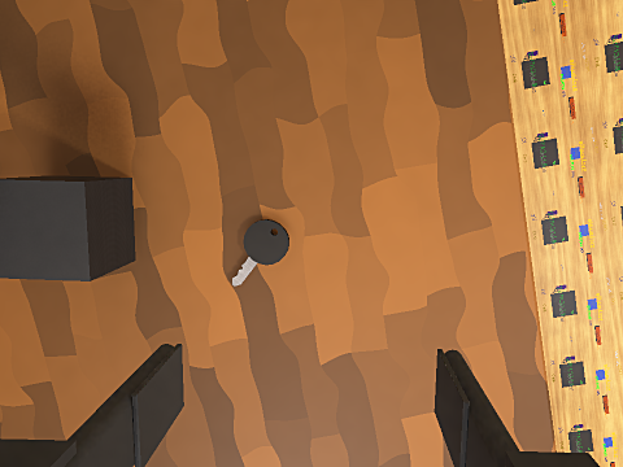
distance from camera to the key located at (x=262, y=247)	271 mm.
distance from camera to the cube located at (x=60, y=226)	233 mm.
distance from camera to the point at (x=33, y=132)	277 mm.
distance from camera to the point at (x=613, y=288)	926 mm.
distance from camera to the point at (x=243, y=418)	292 mm.
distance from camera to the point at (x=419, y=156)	258 mm.
